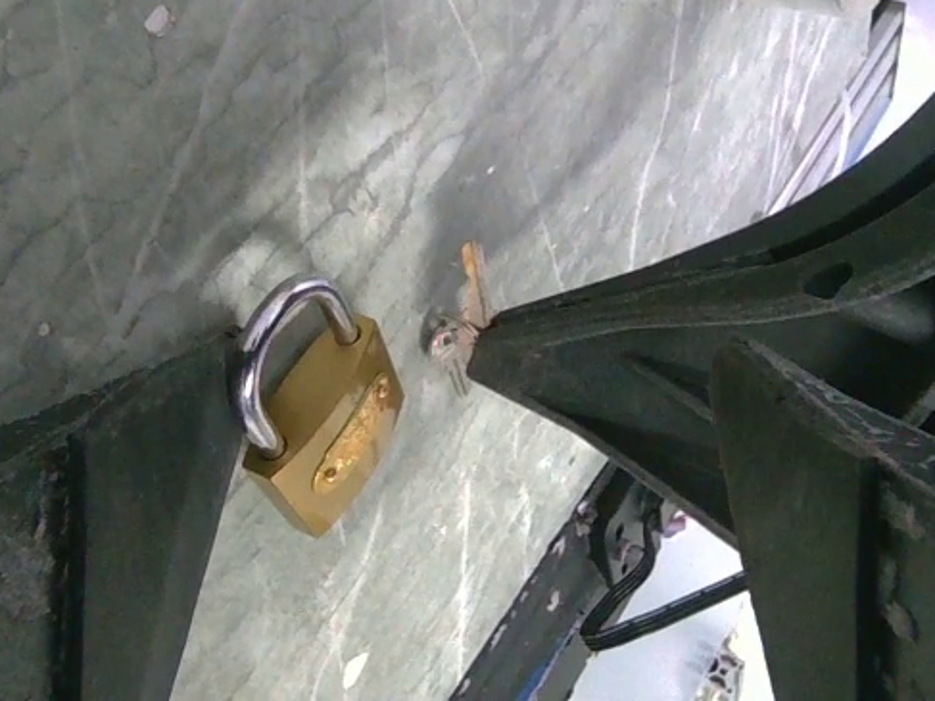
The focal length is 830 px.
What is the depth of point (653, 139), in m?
0.277
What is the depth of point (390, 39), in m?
0.160
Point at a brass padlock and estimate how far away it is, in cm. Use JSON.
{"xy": [321, 427], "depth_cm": 15.7}
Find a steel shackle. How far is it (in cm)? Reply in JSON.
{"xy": [304, 289], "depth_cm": 15.5}
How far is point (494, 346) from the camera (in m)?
0.182
